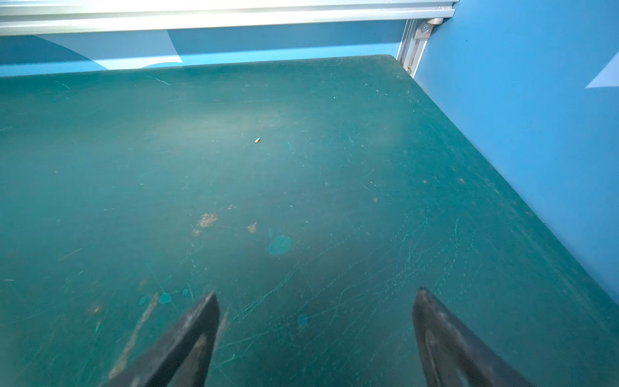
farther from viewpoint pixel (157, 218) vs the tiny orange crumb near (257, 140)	The tiny orange crumb near (257, 140)
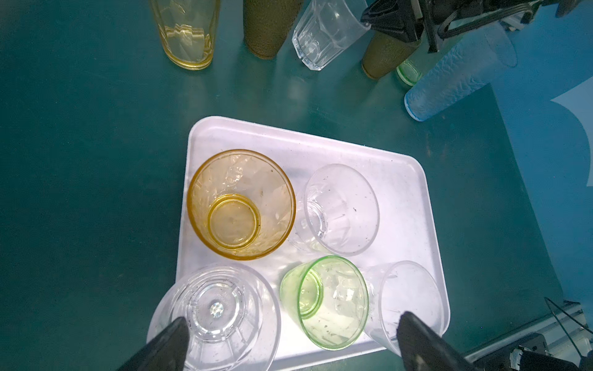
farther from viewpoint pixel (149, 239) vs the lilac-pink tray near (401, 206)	The lilac-pink tray near (401, 206)
